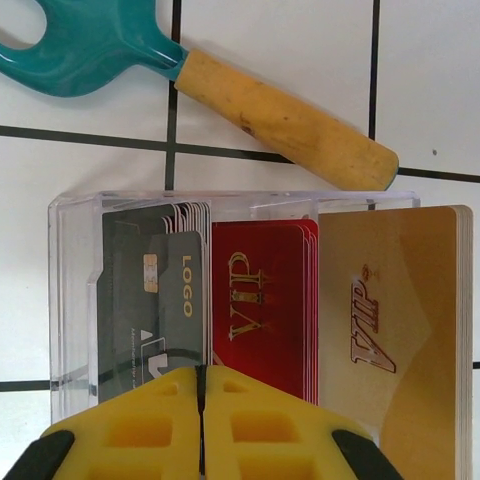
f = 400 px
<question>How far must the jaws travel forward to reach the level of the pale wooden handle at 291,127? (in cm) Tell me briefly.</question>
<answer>Looks like 9.5 centimetres.</answer>
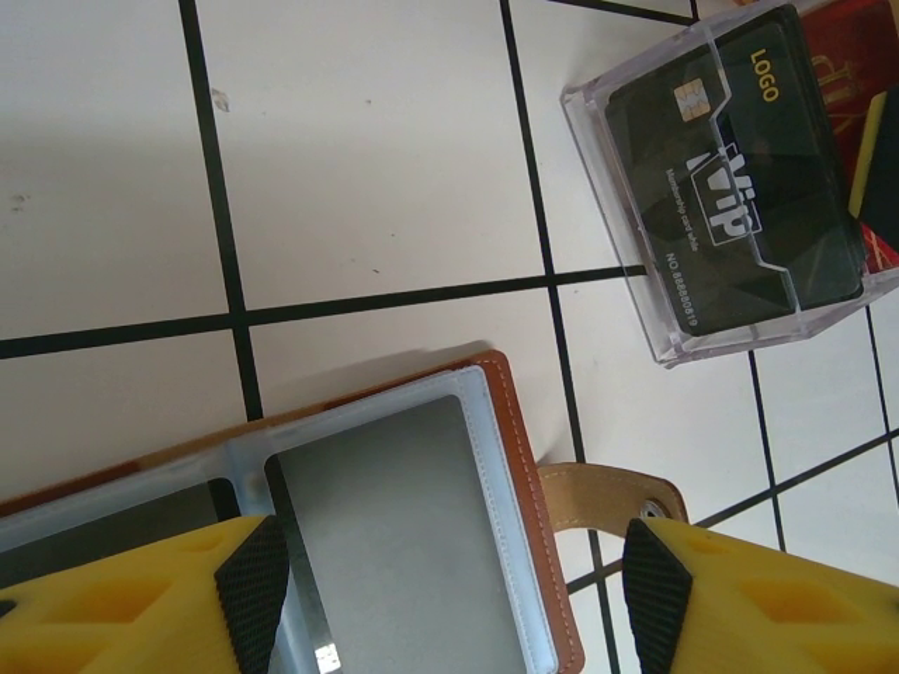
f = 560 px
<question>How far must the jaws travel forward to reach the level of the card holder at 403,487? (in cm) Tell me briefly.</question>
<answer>Looks like 4.2 centimetres.</answer>
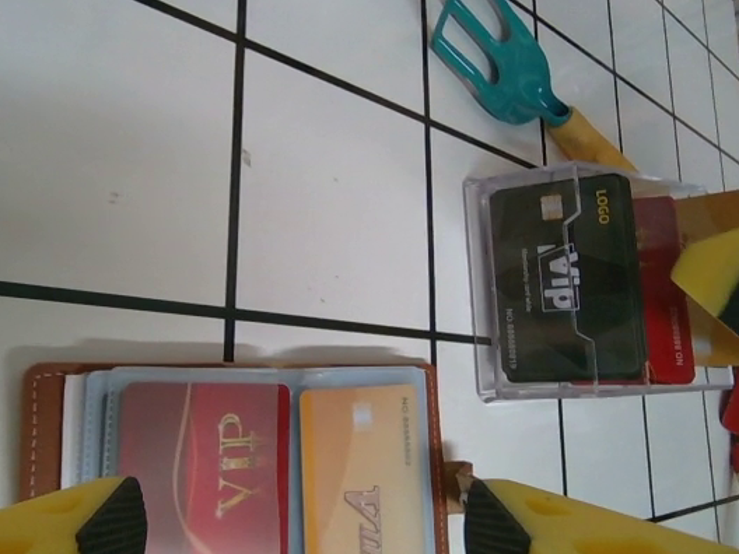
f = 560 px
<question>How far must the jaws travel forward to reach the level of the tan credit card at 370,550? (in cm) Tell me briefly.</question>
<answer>Looks like 6.3 centimetres.</answer>
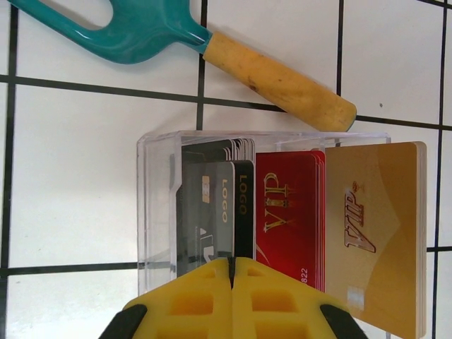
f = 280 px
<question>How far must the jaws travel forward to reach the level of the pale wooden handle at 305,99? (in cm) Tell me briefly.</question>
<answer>Looks like 10.1 centimetres.</answer>
